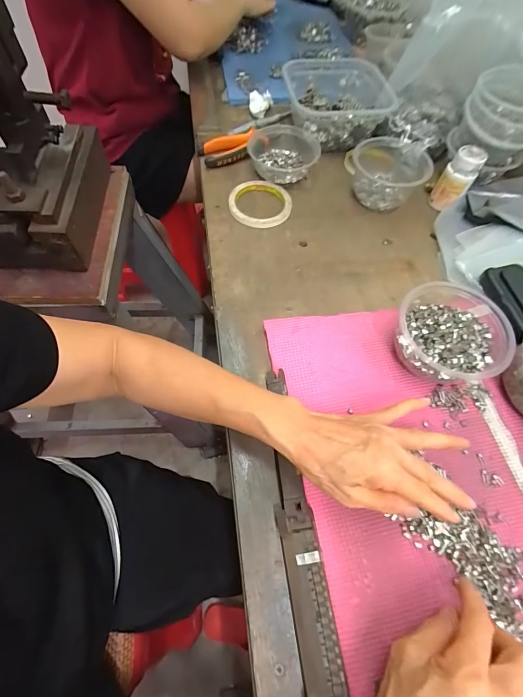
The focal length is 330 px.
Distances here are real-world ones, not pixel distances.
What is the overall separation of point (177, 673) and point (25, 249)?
994 millimetres

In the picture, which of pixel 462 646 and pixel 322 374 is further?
pixel 322 374

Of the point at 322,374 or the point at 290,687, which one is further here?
the point at 322,374

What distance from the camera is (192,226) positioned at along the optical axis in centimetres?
145.5

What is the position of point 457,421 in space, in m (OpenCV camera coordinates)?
(0.212, 0.079, 0.370)

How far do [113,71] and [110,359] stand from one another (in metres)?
0.702

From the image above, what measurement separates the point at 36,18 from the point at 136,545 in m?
0.970

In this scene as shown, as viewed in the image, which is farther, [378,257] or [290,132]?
[290,132]

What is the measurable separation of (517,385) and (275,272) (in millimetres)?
309

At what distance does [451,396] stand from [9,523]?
0.430 metres

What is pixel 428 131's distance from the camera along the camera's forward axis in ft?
1.888

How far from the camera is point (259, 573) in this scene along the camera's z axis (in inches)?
11.83

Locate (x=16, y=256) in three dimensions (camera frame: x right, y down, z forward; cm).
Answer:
(-34.5, -12.9, 44.7)

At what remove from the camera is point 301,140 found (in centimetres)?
57.0

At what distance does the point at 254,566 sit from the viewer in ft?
0.995

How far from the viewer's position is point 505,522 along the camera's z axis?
1.066 ft

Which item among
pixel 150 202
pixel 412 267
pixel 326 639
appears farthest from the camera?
pixel 150 202

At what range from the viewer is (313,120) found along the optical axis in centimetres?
54.9

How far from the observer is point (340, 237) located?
1.662ft

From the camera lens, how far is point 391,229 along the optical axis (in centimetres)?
51.9

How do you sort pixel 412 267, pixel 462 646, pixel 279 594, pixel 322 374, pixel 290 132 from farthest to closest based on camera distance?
pixel 290 132
pixel 412 267
pixel 322 374
pixel 279 594
pixel 462 646

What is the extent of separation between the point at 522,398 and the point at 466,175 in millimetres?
331

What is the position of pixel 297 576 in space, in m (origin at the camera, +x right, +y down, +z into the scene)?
(0.031, 0.197, 0.288)
